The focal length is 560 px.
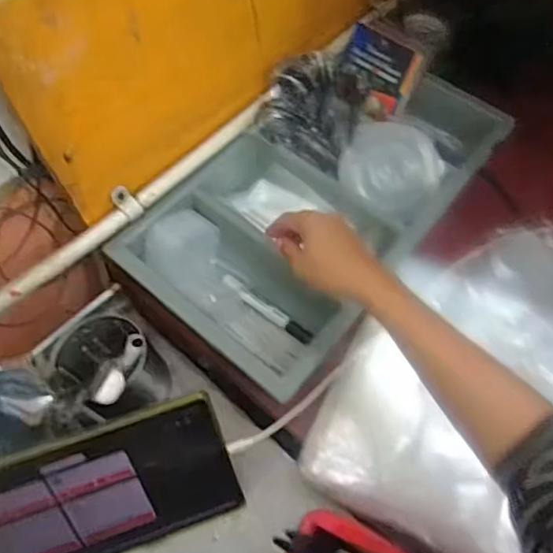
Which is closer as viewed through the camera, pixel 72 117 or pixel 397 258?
pixel 72 117

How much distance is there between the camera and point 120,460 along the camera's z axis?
1.931 ft

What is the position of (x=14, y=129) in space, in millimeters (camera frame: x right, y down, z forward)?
(-239, -137, 528)

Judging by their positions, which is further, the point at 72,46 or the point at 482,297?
the point at 482,297

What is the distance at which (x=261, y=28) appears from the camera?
0.672 metres

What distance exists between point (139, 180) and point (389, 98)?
0.369 m

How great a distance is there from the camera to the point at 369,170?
0.736 metres

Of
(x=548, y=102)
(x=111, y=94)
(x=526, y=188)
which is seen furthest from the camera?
(x=526, y=188)

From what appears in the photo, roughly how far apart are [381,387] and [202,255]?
0.270 m

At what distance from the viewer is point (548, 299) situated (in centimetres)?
66.7

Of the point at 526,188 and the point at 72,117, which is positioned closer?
the point at 72,117

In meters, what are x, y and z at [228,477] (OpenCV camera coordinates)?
(-0.047, 0.207, 0.613)

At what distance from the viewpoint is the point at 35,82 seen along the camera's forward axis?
489 millimetres

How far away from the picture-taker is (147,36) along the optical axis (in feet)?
1.822

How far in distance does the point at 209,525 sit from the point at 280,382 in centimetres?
18.2

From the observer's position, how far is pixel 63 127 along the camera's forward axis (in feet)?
1.776

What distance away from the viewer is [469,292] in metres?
0.672

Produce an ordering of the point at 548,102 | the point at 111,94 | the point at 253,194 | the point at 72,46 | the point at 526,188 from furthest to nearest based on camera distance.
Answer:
the point at 526,188 → the point at 548,102 → the point at 253,194 → the point at 111,94 → the point at 72,46

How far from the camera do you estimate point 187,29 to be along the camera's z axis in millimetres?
591

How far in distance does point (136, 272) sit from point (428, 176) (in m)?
0.377

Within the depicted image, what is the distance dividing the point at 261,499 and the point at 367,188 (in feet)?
1.297

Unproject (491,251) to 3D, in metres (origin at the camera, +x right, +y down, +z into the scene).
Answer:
(0.282, -0.033, 0.707)

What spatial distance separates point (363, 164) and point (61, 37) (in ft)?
1.321
